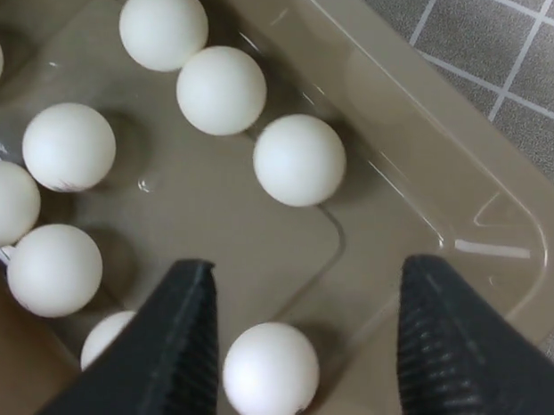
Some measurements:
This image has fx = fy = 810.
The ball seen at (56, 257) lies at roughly 34 cm from the camera.
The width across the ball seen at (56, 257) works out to 4 cm.
